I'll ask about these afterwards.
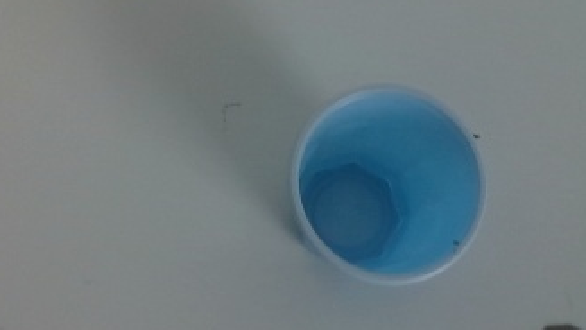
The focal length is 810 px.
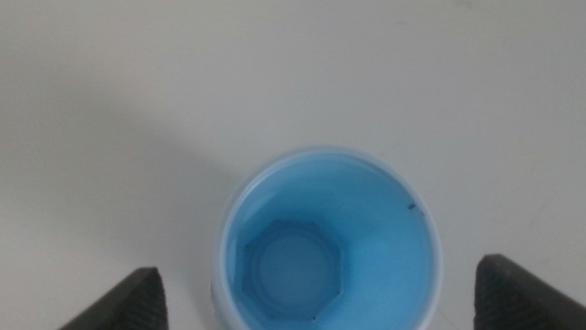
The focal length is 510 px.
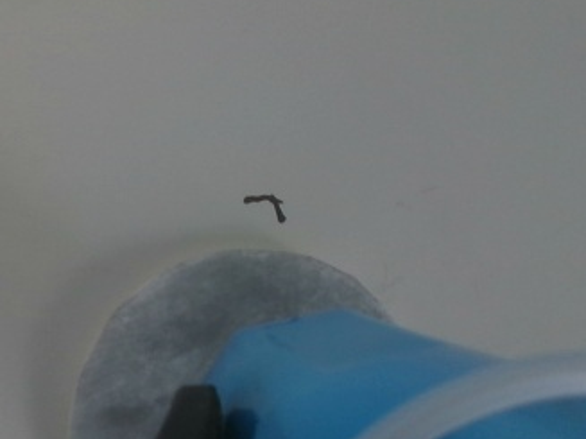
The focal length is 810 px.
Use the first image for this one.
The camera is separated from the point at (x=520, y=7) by 15.8 inches.
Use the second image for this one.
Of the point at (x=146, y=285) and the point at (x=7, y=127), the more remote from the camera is the point at (x=7, y=127).
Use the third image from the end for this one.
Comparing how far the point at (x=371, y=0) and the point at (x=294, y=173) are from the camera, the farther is the point at (x=371, y=0).
